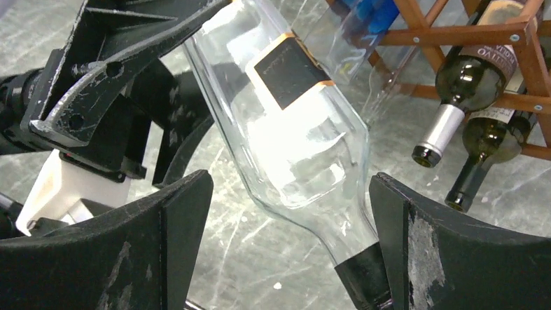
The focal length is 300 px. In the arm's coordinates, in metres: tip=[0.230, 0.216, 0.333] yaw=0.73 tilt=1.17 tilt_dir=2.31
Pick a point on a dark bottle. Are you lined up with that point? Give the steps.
Dark bottle: pixel (479, 67)
Where the gripper would land if it went straight down: (290, 178)
Error right in the picture ≈ 0.194 m
Error up in the picture ≈ 0.146 m
Picture right, in the arm's axes = (cos(yaw), sin(yaw)) = (cos(0.73), sin(0.73)) = (0.745, 0.667)
Picture up, in the arm's axes = (-sin(yaw), cos(yaw)) = (-0.667, 0.745)
Move = error right × picture right + error up × picture up = 0.194 × (0.745, 0.667) + 0.146 × (-0.667, 0.745) = (0.047, 0.238) m
Target = tip + move = (0.230, 0.216) + (0.047, 0.238) = (0.277, 0.454) m
Distance to move = √(0.047² + 0.238²) = 0.243 m
Lined up (within 0.02 m)? 0.243 ≥ 0.02, so no
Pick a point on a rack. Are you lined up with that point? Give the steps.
Rack: pixel (516, 33)
Where the gripper would land if it went straight down: (290, 178)
Error right in the picture ≈ 0.202 m
Error up in the picture ≈ 0.151 m
Picture right, in the arm's axes = (cos(yaw), sin(yaw)) = (cos(0.73), sin(0.73)) = (0.745, 0.667)
Picture up, in the arm's axes = (-sin(yaw), cos(yaw)) = (-0.667, 0.745)
Move = error right × picture right + error up × picture up = 0.202 × (0.745, 0.667) + 0.151 × (-0.667, 0.745) = (0.050, 0.247) m
Target = tip + move = (0.230, 0.216) + (0.050, 0.247) = (0.280, 0.463) m
Distance to move = √(0.050² + 0.247²) = 0.252 m
Lined up (within 0.02 m)? 0.252 ≥ 0.02, so no
